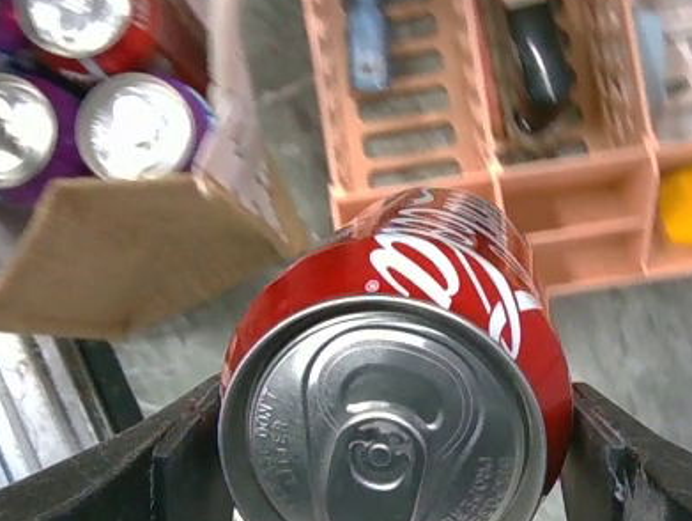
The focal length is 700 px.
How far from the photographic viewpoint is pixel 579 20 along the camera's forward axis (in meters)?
0.427

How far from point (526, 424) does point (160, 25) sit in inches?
12.57

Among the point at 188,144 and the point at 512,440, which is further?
the point at 188,144

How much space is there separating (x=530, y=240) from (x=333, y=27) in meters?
0.187

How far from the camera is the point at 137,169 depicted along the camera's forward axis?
0.342 metres

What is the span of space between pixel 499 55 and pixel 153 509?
0.382m

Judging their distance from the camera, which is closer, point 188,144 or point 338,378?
point 338,378

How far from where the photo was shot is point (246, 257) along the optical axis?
40.7 cm

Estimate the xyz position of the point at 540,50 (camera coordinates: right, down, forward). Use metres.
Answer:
(0.106, -0.114, 0.376)

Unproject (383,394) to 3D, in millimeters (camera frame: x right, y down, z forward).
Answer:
(6, 23, 116)

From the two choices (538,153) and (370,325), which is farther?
(538,153)

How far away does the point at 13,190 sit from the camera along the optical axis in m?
0.356

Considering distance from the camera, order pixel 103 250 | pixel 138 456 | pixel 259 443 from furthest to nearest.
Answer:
pixel 103 250 > pixel 259 443 > pixel 138 456

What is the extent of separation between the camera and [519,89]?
395 millimetres

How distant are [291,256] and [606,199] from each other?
0.633ft

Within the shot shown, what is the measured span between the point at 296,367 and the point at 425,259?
0.029 m

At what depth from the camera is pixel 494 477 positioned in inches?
4.60

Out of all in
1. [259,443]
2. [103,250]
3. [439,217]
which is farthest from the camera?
[103,250]

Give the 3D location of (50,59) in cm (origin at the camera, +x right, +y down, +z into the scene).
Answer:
(-14.0, -9.6, 35.9)

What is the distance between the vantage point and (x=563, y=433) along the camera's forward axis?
4.77 inches

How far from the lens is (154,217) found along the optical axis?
0.328 meters

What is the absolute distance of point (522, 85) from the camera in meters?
0.380

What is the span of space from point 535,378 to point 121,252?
0.272 m
